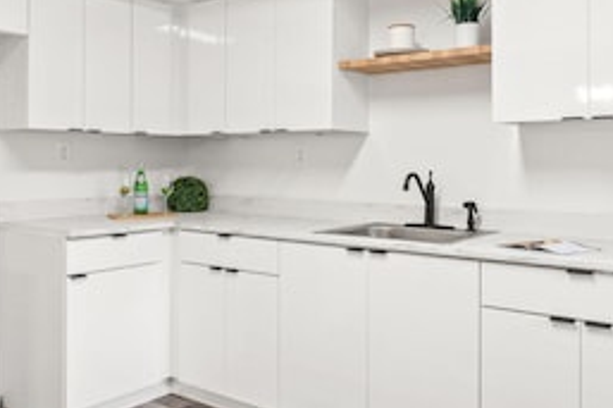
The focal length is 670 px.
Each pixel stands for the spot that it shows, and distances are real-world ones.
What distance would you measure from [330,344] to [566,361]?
1030 millimetres

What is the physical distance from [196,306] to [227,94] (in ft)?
3.93

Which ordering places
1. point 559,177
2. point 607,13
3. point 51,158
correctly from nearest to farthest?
point 607,13 < point 559,177 < point 51,158

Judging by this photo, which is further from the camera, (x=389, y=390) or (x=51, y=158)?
(x=51, y=158)

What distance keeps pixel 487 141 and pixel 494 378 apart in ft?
3.79

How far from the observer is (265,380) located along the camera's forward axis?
10.9 feet

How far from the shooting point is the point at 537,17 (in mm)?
2683

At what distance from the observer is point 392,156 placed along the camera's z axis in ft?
11.8

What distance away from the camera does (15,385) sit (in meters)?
3.48

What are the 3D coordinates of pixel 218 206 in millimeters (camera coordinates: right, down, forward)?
(-577, -1, 4383)

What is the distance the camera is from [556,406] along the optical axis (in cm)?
248

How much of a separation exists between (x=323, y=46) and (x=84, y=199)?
1.69 meters

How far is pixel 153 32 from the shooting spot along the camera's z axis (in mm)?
3936

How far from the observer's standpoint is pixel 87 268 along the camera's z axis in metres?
3.26

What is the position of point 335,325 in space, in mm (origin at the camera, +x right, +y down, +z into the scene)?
(123, 525, 3058)

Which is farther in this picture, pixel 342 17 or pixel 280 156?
pixel 280 156

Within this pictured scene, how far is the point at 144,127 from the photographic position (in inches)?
153

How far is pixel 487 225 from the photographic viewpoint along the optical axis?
3.26 meters

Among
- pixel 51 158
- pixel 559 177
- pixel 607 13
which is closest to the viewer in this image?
pixel 607 13

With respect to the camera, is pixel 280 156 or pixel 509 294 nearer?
pixel 509 294

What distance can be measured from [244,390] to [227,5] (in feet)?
6.89

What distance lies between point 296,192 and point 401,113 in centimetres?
83

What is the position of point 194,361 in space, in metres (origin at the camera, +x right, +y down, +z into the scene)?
(-0.59, 0.81, 3.62)
